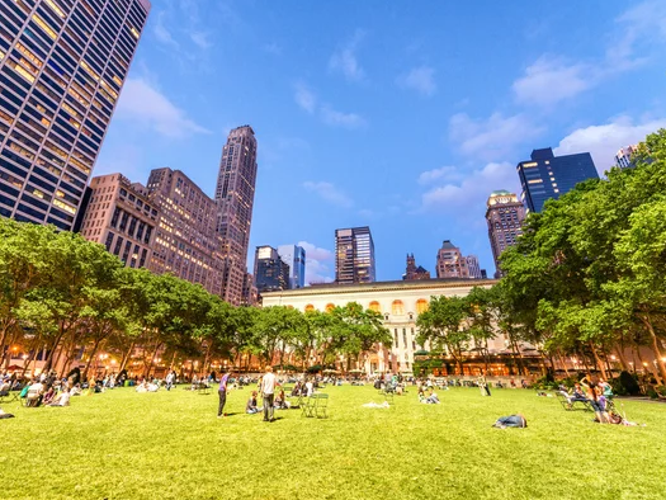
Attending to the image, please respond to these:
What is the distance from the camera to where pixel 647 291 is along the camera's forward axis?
1889 centimetres

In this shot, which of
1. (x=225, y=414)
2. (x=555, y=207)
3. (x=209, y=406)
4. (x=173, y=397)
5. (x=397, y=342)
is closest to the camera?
(x=225, y=414)

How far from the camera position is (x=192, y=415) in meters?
13.1

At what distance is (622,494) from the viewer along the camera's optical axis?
18.2 ft

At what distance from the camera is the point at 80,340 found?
35.4m

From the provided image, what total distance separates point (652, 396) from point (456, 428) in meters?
22.2

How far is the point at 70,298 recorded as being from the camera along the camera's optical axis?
27.9m

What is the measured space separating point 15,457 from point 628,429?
714 inches

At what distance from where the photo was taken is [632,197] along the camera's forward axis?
21.2m

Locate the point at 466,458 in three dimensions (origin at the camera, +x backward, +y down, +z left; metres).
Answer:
(-7.52, 4.99, -3.15)

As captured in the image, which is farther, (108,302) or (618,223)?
(108,302)

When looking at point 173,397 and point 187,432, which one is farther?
point 173,397

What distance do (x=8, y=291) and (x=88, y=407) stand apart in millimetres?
18125

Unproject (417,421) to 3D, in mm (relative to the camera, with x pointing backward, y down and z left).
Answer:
(-12562, 6914, -3366)

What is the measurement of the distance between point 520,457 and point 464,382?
40767mm

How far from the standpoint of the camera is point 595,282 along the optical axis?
2420cm

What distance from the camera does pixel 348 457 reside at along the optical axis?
744cm

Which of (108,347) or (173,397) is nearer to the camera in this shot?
(173,397)

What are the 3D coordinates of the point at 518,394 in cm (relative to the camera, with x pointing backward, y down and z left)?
(-2902, 1316, -1680)

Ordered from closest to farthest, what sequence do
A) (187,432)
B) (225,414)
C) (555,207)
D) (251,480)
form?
1. (251,480)
2. (187,432)
3. (225,414)
4. (555,207)

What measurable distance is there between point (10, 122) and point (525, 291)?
4108 inches

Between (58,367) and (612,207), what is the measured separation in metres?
78.1

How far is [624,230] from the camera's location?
20147mm
